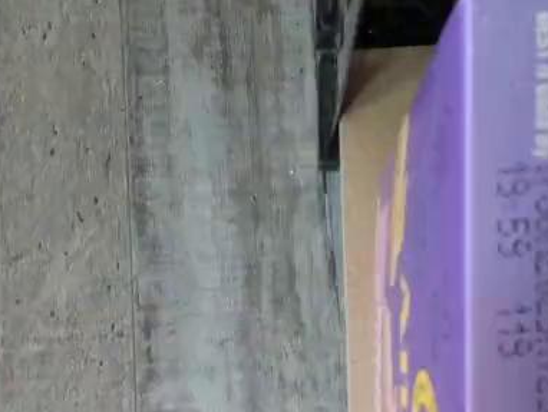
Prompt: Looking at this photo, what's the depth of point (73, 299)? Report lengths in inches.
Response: Around 14.9 inches

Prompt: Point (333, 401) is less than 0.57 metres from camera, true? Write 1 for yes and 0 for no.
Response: 1

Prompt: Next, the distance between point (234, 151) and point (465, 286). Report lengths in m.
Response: Around 0.283 metres

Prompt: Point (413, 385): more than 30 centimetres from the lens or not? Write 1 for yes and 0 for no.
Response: 0

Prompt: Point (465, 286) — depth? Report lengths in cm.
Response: Around 10.9 centimetres

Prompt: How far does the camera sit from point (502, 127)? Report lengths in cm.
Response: Around 10.9 centimetres

